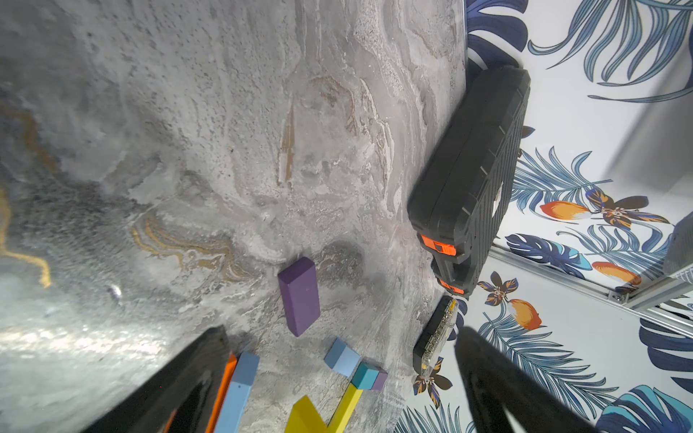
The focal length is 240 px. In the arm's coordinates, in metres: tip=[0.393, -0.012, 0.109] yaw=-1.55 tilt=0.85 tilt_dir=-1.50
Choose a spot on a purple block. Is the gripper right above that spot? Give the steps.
Purple block: at (297, 277)
Spot straight below the gripper: (226, 246)
Offset right in the image ≈ 0.041 m
Offset up in the image ≈ -0.041 m
Image right, in the arm's axes = (cos(yaw), sin(yaw)) = (cos(-1.55), sin(-1.55)) = (0.021, -1.000)
Image up, in the arm's axes = (-sin(yaw), cos(yaw)) = (1.000, 0.021)
Move = offset right × image right + offset up × image up = 0.041 × (0.021, -1.000) + (-0.041) × (1.000, 0.021) = (-0.040, -0.042) m
Target = tip + move = (0.393, -0.012) + (-0.040, -0.042) = (0.353, -0.054) m
Distance to move = √((-0.040)² + (-0.042)²) = 0.058 m
Lined up (within 0.02 m)? 0.058 ≥ 0.02, so no
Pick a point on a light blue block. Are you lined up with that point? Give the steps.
Light blue block: at (343, 358)
Spot straight below the gripper: (226, 246)
Offset right in the image ≈ 0.098 m
Offset up in the image ≈ -0.195 m
Image right, in the arm's axes = (cos(yaw), sin(yaw)) = (cos(-1.55), sin(-1.55)) = (0.021, -1.000)
Image up, in the arm's axes = (-sin(yaw), cos(yaw)) = (1.000, 0.021)
Move = offset right × image right + offset up × image up = 0.098 × (0.021, -1.000) + (-0.195) × (1.000, 0.021) = (-0.193, -0.102) m
Target = tip + move = (0.393, -0.012) + (-0.193, -0.102) = (0.200, -0.114) m
Distance to move = √((-0.193)² + (-0.102)²) = 0.218 m
Lined up (within 0.02 m)? 0.218 ≥ 0.02, so no
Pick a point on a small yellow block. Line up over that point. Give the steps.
Small yellow block: at (350, 400)
Spot straight below the gripper: (226, 246)
Offset right in the image ≈ 0.115 m
Offset up in the image ≈ -0.301 m
Image right, in the arm's axes = (cos(yaw), sin(yaw)) = (cos(-1.55), sin(-1.55)) = (0.021, -1.000)
Image up, in the arm's axes = (-sin(yaw), cos(yaw)) = (1.000, 0.021)
Move = offset right × image right + offset up × image up = 0.115 × (0.021, -1.000) + (-0.301) × (1.000, 0.021) = (-0.299, -0.121) m
Target = tip + move = (0.393, -0.012) + (-0.299, -0.121) = (0.094, -0.133) m
Distance to move = √((-0.299)² + (-0.121)²) = 0.323 m
Lined up already (within 0.02 m)? 0.323 ≥ 0.02, so no
